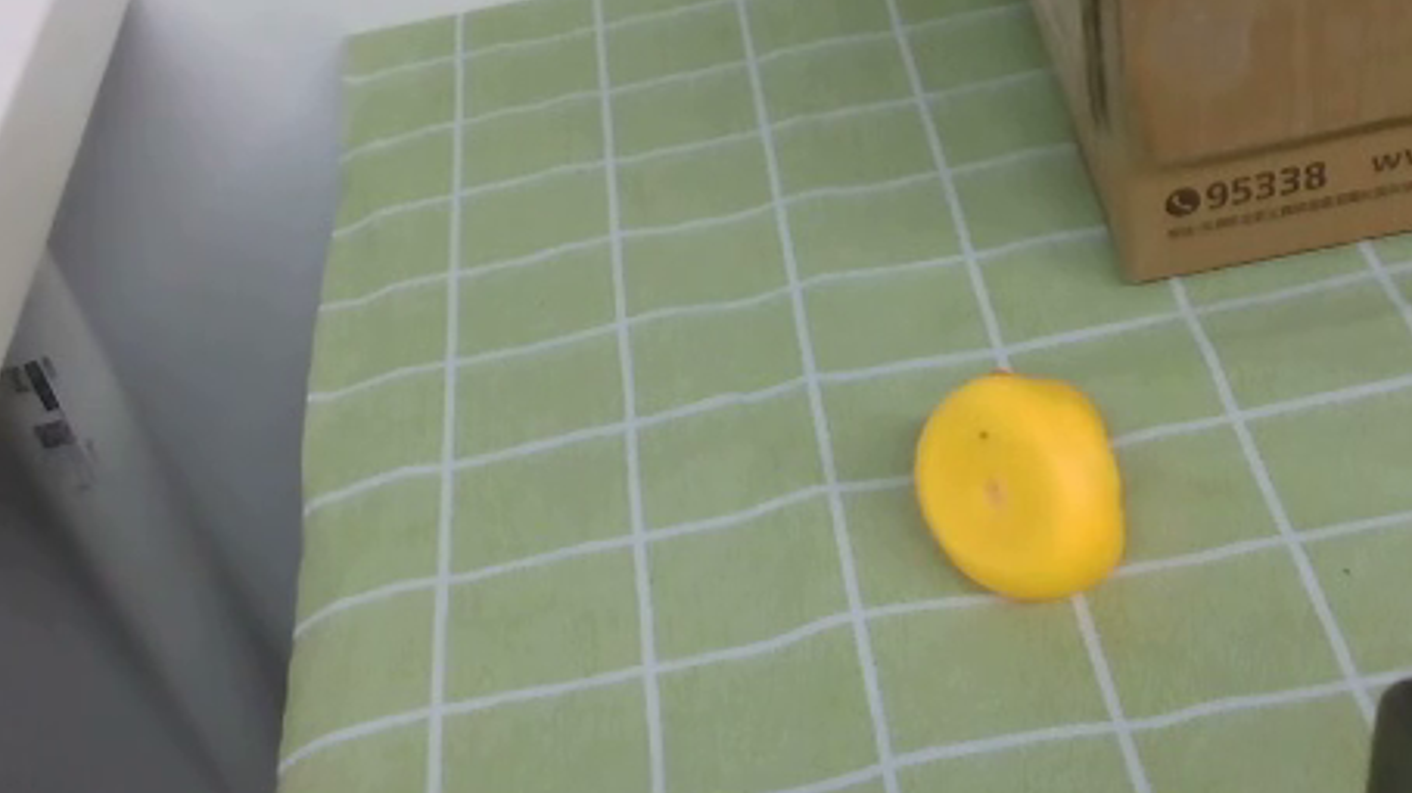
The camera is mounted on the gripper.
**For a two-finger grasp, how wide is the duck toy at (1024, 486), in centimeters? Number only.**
4.8

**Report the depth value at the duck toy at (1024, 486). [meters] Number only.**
0.411

